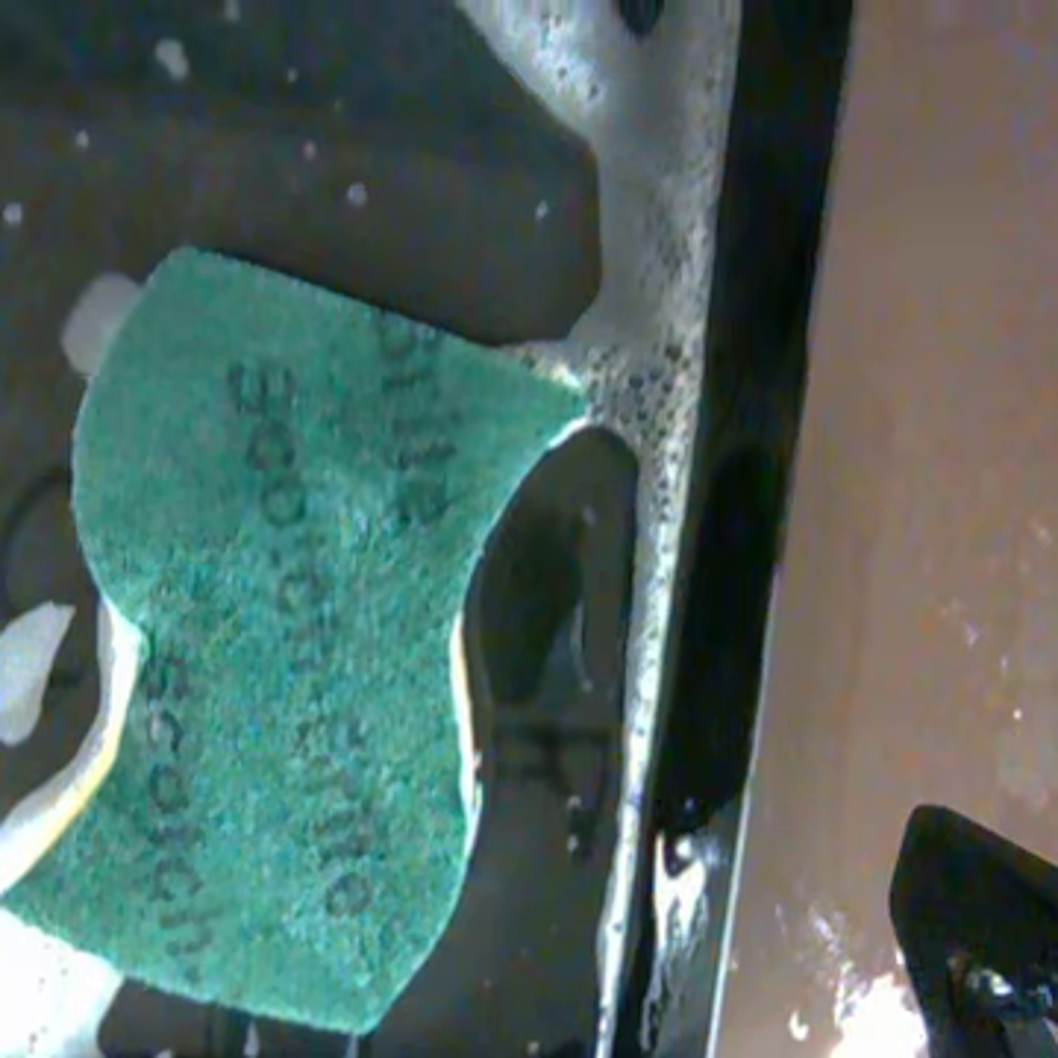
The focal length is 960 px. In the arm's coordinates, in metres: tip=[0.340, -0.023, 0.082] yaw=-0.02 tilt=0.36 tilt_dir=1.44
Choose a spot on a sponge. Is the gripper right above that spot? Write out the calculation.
Sponge: at (298, 677)
Where the gripper would land: (410, 705)
Error right in the picture ~ -0.018 m
Error up in the picture ~ 0.005 m
Picture right, in the arm's axes = (cos(yaw), sin(yaw)) = (cos(-0.02), sin(-0.02)) = (1.000, -0.020)
Picture up, in the arm's axes = (-sin(yaw), cos(yaw)) = (0.020, 1.000)
Move = error right * picture right + error up * picture up = -0.018 * (1.000, -0.020) + 0.005 * (0.020, 1.000) = (-0.018, 0.005) m
Goal = tip + move = (0.340, -0.023) + (-0.018, 0.005) = (0.322, -0.018) m
Length of the move = sqrt((-0.018)**2 + 0.005**2) = 0.019 m
Lined up (within 0.02 m)? 0.019 < 0.02, so yes
